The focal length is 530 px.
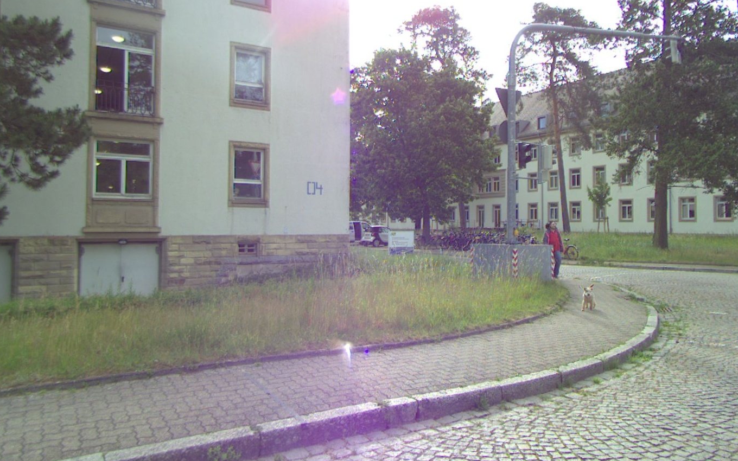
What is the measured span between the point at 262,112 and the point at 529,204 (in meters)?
52.0

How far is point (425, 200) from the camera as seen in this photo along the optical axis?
117ft

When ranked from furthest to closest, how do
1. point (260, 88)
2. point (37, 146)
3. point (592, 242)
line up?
point (592, 242), point (260, 88), point (37, 146)

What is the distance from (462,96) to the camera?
33.3 meters

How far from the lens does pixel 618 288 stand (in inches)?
501

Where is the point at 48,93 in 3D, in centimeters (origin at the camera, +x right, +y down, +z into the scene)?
(-974, -399, 1576)

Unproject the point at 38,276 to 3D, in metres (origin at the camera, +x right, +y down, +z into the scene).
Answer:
(-9.87, 1.33, 15.73)

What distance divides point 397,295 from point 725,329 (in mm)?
5104

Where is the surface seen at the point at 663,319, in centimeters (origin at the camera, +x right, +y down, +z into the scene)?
(515, 148, 956)

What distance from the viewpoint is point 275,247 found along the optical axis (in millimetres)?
19747

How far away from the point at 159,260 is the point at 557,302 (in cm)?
1303

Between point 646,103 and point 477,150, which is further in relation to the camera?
point 477,150

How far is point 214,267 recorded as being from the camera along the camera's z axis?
1856 cm

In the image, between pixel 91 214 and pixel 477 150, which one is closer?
pixel 91 214

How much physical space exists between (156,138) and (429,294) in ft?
42.0

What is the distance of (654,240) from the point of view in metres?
27.2

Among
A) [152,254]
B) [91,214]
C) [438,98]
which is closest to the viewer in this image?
[91,214]

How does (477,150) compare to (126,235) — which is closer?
(126,235)

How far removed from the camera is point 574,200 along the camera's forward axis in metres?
61.2

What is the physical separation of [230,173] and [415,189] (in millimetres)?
19620

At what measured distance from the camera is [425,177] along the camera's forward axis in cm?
3644

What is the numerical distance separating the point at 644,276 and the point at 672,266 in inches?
154

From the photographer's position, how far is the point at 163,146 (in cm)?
1755
